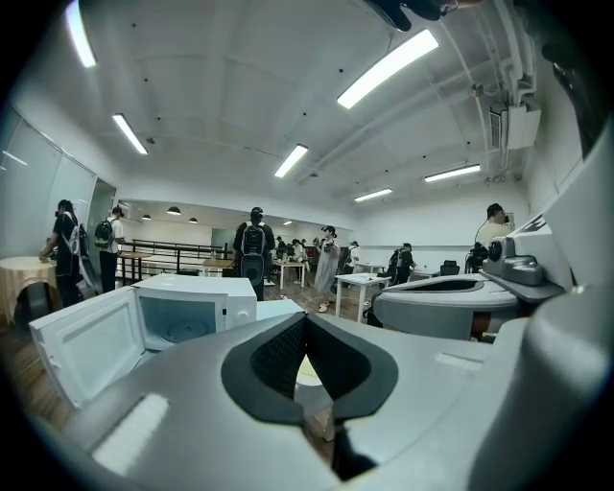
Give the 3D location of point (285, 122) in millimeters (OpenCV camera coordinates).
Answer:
(-419, -2397, 2388)

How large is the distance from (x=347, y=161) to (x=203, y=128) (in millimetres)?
3540

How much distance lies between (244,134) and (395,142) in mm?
3305

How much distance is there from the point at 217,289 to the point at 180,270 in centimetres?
349.1

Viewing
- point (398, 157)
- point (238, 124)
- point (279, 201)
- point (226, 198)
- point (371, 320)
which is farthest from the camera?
point (279, 201)

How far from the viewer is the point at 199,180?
3214 mm

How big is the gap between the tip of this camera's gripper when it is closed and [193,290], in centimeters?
50.1

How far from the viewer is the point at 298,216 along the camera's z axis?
4761 mm

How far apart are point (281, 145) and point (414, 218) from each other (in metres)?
4.457

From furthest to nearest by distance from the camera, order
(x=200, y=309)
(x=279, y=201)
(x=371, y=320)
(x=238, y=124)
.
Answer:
1. (x=279, y=201)
2. (x=238, y=124)
3. (x=371, y=320)
4. (x=200, y=309)

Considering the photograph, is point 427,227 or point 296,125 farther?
point 427,227

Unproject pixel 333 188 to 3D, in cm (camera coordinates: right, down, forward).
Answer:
(96.5, -193.1, 497.1)

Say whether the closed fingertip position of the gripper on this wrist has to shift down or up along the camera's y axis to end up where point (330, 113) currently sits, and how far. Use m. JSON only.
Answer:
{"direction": "up", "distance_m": 2.384}

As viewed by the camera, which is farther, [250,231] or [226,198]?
[226,198]

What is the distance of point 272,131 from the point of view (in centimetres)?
264.3

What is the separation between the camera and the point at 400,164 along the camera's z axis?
299.2 centimetres

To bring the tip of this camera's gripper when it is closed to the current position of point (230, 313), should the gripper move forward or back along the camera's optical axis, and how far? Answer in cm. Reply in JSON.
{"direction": "forward", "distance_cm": 30.0}

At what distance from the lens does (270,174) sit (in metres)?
4.220

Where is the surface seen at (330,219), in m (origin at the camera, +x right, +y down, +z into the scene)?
(0.905, -0.869, 5.368)

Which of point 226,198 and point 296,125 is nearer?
point 296,125

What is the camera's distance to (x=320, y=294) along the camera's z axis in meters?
3.640

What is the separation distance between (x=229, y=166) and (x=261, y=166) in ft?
3.036

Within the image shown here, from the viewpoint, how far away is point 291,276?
17.641 feet

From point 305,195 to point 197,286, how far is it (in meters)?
4.779

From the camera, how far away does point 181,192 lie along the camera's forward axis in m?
2.998

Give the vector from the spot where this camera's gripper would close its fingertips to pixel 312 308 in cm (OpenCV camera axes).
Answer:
(10.9, 129.0, 266.3)

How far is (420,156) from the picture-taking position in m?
2.529
